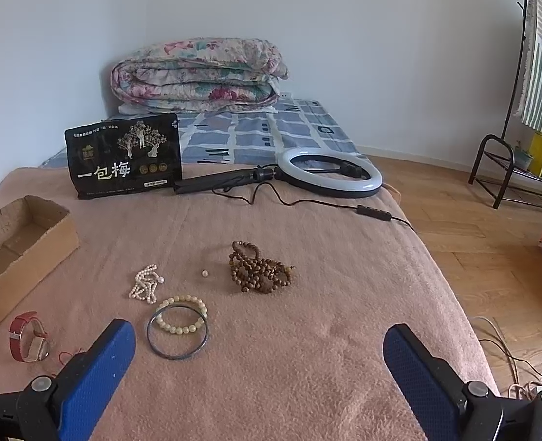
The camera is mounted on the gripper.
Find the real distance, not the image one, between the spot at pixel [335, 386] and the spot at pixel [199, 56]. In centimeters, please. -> 117.8
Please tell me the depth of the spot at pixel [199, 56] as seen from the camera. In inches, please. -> 41.0
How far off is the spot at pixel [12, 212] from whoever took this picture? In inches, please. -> 15.5
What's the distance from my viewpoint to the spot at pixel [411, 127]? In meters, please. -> 1.729
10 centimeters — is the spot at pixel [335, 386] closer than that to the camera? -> No.
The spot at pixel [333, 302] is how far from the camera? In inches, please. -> 14.6
